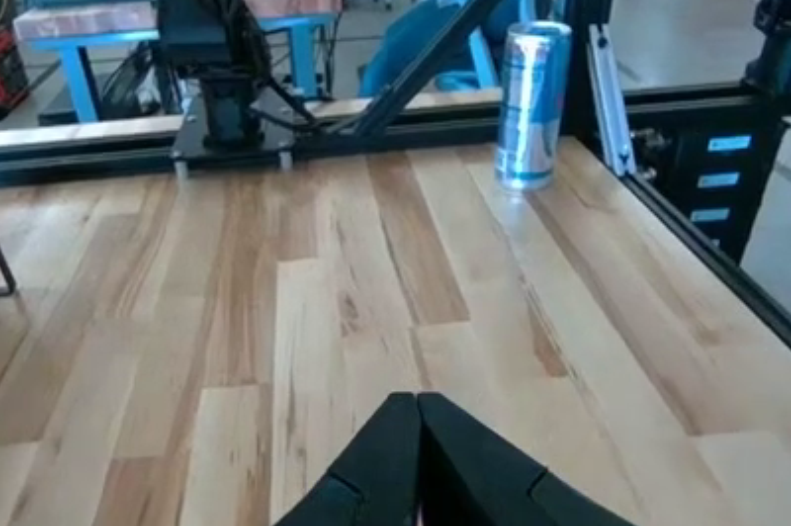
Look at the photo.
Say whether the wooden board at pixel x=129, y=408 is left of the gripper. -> Yes
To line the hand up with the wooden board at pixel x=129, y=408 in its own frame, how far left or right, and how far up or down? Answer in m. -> Left by 0.148m, then down by 0.128m
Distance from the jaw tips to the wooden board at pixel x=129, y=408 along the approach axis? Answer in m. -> 0.241m
